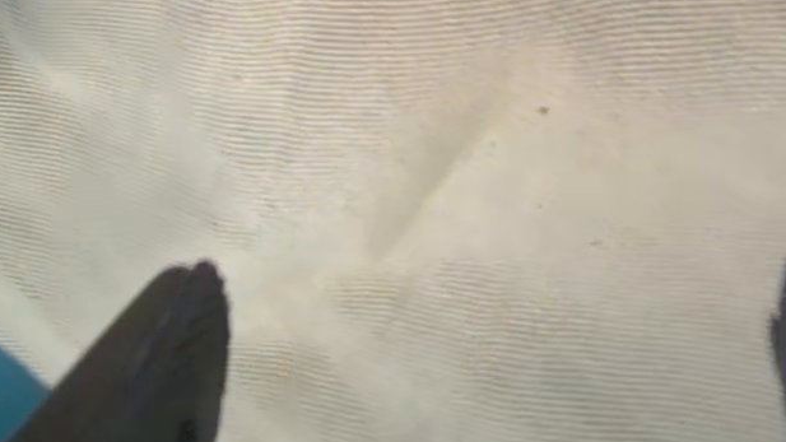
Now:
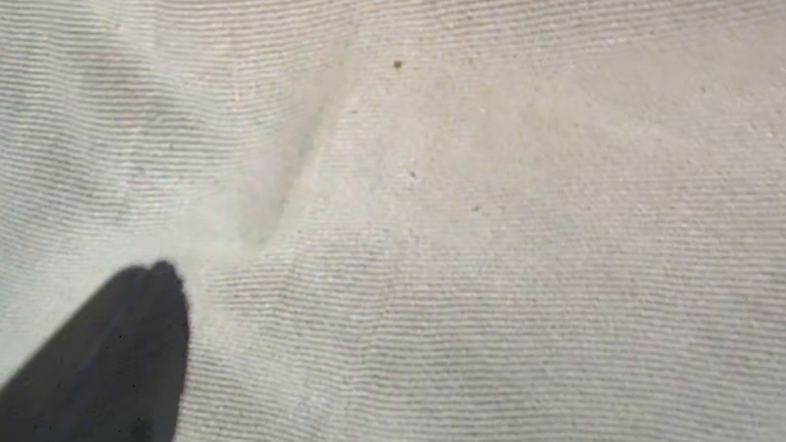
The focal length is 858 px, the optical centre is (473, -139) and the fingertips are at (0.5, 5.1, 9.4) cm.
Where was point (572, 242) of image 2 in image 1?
[687, 282]
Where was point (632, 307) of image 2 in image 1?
[741, 348]
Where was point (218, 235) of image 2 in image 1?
[340, 245]
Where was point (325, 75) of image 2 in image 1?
[470, 116]
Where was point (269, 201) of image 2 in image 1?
[394, 219]
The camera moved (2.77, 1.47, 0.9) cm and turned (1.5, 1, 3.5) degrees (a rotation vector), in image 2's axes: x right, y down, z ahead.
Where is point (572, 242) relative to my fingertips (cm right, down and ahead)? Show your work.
In image 1: (687, 282)
Lens distortion: small
Without the rotation = (687, 282) rotated by (-1.5, -1, -3.5) degrees = (700, 295)
Shift in x = 700 - 572 = 128 px
Pixels from centre = 700 - 473 = 227 px
Depth = (focal length * move right - pixels from centre * move ahead) / shift = (858 * 2.77 - 227 * 0.9) / 128 = (2376.66 - 204.3) / 128 = 2172.36 / 128 = 17.0 cm
Right of the camera ≈ 2.0 cm
Down from the camera ≈ 7.1 cm
Offset = (right, down, depth) - fingertips = (2.0, 7.1, 17.0) - (0.5, 5.1, 9.4) = (1.5, 2.0, 7.6) cm
Between the fingers? no
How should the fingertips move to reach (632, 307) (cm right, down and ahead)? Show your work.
In image 1: (741, 348)
Lens distortion: small
Without the rotation = (741, 348) rotated by (-1.5, -1, -3.5) degrees = (759, 358)
Shift in x = 759 - 632 = 127 px
Pixels from centre = 759 - 473 = 286 px
Depth = (focal length * move right - pixels from centre * move ahead) / shift = (858 * 2.77 - 286 * 0.9) / 127 = (2376.66 - 257.4) / 127 = 2119.26 / 127 = 16.7 cm
Right of the camera ≈ 3.1 cm
Down from the camera ≈ 8.1 cm
Offset = (right, down, depth) - fingertips = (3.1, 8.1, 16.7) - (0.5, 5.1, 9.4) = (2.6, 3.0, 7.3) cm
Between the fingers? no
